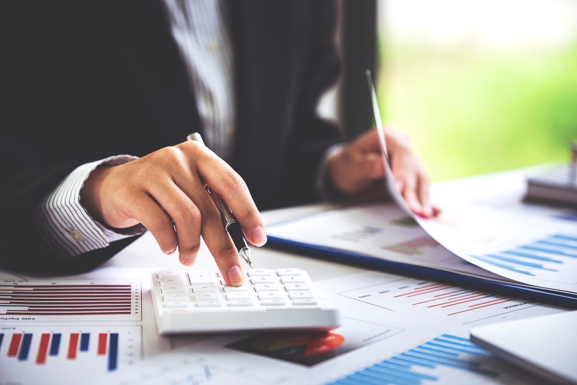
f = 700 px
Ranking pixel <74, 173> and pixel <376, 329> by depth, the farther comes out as pixel <74, 173>.
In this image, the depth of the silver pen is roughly 0.561 m.
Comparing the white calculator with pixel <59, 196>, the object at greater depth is pixel <59, 196>.
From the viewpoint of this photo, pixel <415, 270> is 0.609 m away.
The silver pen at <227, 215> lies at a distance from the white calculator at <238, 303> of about 0.088 m.
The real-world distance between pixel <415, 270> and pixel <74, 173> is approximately 0.312 m.
